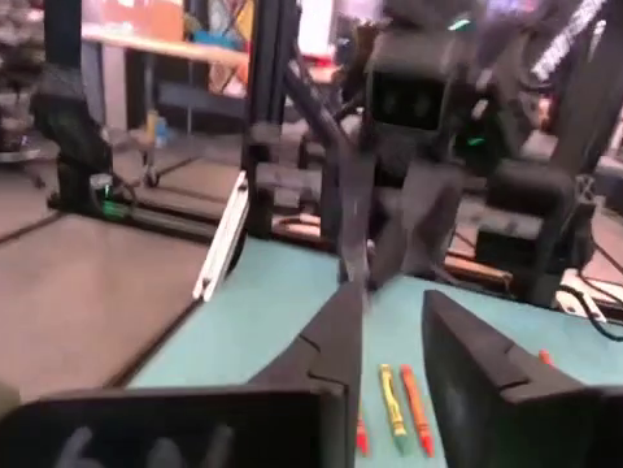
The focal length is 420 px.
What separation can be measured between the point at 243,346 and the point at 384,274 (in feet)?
0.78

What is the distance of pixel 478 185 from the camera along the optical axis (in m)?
0.23

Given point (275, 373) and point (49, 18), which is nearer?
point (275, 373)

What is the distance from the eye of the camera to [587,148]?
0.41 meters

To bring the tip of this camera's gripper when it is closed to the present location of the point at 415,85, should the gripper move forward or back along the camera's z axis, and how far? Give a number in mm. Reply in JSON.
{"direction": "forward", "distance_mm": 110}

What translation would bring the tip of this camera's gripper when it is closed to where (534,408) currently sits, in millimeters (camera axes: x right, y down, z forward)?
(8, 5, -54)

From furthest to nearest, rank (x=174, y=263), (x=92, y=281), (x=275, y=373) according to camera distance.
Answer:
(x=174, y=263)
(x=92, y=281)
(x=275, y=373)

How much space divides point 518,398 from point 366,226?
6.19 inches

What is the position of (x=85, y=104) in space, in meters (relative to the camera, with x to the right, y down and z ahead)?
(-0.281, -0.161, 0.554)

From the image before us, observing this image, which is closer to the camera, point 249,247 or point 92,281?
point 249,247

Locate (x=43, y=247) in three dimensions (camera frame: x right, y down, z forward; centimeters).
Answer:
(-127.8, 6.6, 214.8)

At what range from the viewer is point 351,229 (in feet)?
0.70

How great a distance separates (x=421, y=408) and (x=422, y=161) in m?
0.21

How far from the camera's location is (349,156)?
22.9cm

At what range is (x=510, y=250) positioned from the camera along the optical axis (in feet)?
0.78

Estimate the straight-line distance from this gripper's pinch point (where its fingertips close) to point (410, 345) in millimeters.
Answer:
333

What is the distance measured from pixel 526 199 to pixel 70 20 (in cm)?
57.6

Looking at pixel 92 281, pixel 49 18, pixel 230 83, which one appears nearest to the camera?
pixel 49 18

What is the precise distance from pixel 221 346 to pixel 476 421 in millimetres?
335

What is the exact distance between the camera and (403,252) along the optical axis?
0.612ft

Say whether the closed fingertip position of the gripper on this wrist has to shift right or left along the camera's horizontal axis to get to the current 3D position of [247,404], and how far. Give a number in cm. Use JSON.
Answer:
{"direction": "left", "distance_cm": 2.8}

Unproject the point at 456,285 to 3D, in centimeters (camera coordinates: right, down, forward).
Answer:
(18.9, 6.7, 52.8)

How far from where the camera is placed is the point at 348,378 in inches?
2.60

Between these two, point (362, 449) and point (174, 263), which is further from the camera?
point (174, 263)

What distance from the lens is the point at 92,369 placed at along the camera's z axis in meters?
1.46

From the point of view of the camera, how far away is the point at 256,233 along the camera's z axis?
551 mm

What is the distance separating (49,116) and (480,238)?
53.2cm
